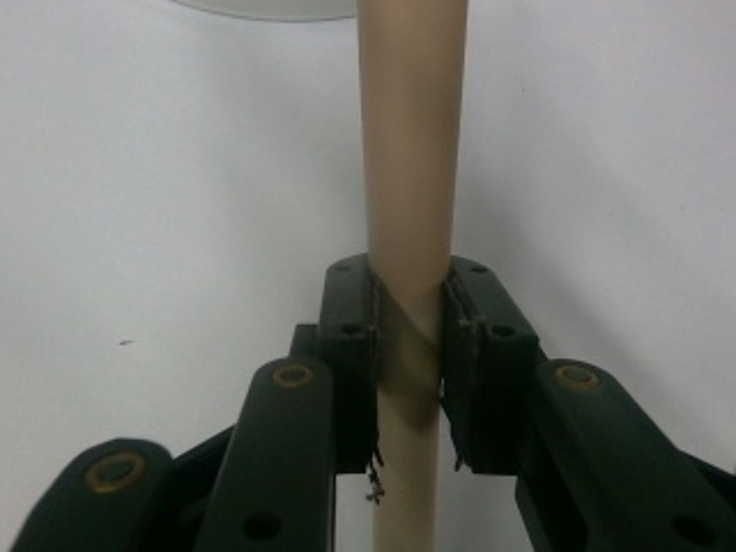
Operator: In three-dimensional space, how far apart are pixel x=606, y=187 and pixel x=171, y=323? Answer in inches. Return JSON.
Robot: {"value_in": 5.6}
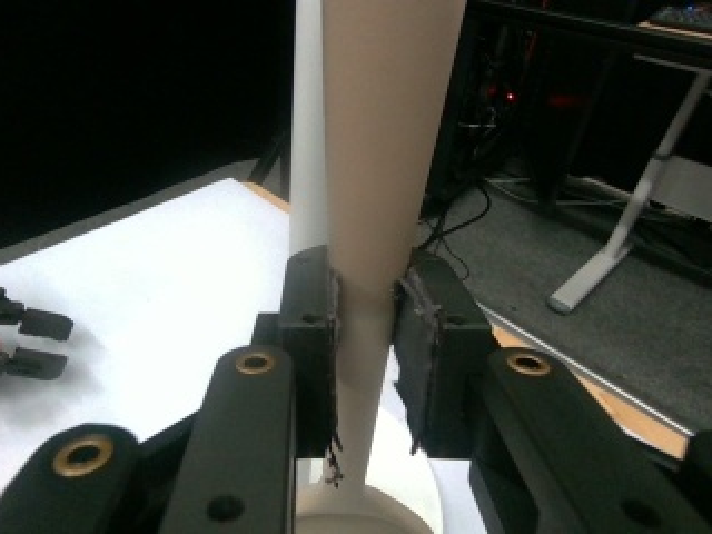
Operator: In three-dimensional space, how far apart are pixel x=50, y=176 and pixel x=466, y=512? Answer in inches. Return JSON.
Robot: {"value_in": 51.8}
